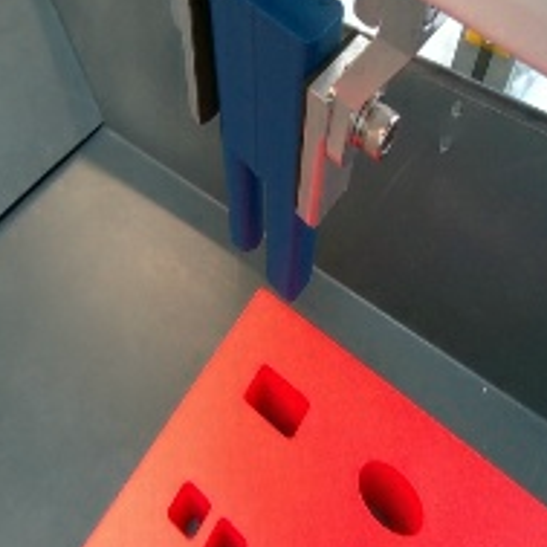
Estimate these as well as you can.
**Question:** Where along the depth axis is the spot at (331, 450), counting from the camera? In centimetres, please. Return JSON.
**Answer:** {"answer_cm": 27}

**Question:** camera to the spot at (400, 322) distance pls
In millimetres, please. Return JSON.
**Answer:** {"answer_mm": 377}

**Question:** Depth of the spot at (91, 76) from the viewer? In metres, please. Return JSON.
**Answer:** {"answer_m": 0.45}

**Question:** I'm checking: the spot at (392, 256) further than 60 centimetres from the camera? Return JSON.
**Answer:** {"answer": false}

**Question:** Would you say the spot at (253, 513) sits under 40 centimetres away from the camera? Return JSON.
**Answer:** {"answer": true}

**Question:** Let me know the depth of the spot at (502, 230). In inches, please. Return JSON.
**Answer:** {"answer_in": 12}

